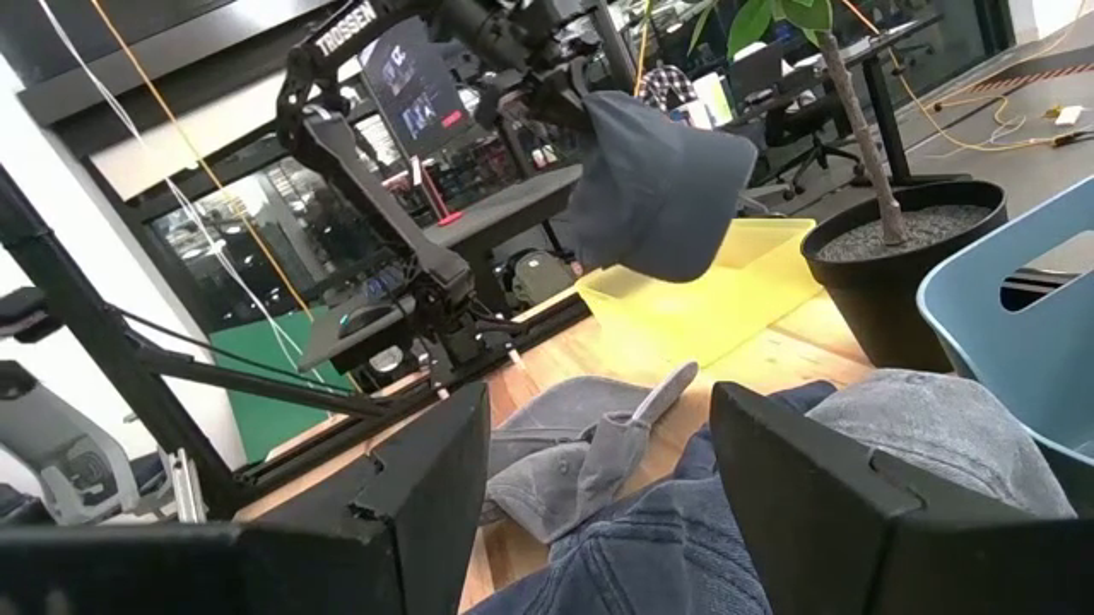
> I need the 3D location of the potted plant in the camera's coordinate frame (x right, y down, z forward). What is it in millimeters?
213, -48, 404
> Taking the camera as the origin, where is the hat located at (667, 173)? Express it as x, y, z in millimeters along x right, y down, z forward.
105, -131, 530
